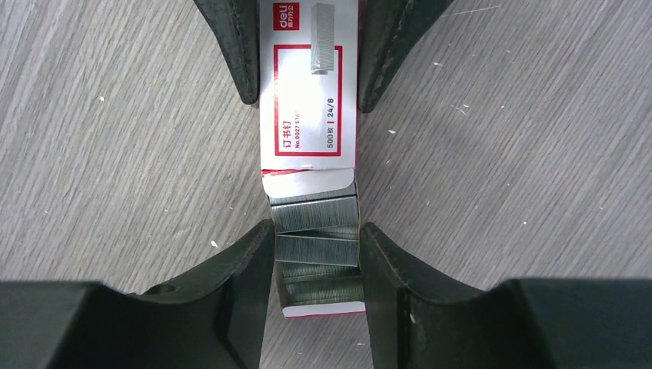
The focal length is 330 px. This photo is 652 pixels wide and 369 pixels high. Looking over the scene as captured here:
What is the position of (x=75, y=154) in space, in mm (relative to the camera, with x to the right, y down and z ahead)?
(-107, -15, 143)

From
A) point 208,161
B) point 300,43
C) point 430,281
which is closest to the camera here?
point 430,281

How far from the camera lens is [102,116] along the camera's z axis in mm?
140

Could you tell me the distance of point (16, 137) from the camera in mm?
140

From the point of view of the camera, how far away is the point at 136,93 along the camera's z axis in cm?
14.0

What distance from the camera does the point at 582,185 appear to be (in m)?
0.155

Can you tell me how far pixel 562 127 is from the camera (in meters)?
0.150

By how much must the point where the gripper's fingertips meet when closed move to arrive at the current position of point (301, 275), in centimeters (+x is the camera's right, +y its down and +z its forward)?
(-0.6, 2.1, 0.0)

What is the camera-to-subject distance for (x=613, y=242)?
160mm

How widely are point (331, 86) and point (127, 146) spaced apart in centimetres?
9.2

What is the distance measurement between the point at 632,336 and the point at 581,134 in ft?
0.510

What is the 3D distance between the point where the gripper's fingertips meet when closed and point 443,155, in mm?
66

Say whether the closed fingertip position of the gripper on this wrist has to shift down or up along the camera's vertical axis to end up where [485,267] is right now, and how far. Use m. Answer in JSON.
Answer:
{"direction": "down", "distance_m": 0.020}

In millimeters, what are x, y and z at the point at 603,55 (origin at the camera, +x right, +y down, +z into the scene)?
(124, -59, 145)

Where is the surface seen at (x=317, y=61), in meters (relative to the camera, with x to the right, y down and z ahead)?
(-0.002, -0.048, 0.125)

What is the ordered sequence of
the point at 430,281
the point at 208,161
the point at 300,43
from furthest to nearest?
the point at 208,161
the point at 300,43
the point at 430,281

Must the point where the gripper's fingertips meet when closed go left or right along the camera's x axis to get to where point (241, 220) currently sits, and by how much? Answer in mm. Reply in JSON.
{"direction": "left", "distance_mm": 33}

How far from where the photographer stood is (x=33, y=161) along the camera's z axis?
142 mm

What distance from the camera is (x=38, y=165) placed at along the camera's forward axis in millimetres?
143

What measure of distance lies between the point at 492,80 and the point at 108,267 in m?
0.193

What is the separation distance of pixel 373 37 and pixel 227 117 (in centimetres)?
6.9

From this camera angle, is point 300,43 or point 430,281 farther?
point 300,43

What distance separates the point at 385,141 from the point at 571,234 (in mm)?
102

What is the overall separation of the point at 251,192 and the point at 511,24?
0.440 ft

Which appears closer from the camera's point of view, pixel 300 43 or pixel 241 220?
pixel 300 43

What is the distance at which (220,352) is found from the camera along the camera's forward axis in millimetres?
67

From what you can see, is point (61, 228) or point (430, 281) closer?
point (430, 281)
